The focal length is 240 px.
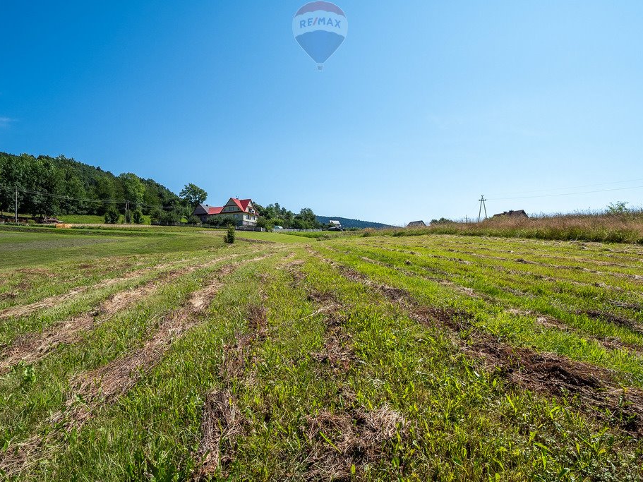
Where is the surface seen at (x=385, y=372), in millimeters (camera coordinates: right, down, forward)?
(968, 2014, 3649)

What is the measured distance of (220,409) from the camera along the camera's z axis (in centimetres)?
304

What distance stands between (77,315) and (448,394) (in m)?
9.03

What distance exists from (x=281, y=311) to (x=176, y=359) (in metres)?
2.55

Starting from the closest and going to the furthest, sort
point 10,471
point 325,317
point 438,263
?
point 10,471
point 325,317
point 438,263

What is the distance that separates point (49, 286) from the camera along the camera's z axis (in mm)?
9919

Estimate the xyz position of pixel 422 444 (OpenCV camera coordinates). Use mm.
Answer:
(1042, 2115, 2494)

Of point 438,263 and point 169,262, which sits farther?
point 169,262

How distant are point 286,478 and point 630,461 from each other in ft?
10.4

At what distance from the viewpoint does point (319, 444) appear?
2520 mm

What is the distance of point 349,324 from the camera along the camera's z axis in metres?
5.37

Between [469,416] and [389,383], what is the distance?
0.97 metres

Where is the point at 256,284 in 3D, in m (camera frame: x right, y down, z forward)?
(-2.57, 1.74, 9.46)

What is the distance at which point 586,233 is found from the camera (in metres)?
21.1

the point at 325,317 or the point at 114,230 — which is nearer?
the point at 325,317

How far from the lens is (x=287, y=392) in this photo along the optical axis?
3353 millimetres

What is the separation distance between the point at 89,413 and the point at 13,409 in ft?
3.43

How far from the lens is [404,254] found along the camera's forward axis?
628 inches

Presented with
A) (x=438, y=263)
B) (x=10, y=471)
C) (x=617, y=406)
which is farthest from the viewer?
(x=438, y=263)

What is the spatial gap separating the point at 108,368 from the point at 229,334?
2.01 meters

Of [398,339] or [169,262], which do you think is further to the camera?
[169,262]

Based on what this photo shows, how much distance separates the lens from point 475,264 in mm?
11731

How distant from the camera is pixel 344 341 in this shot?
4.68 meters
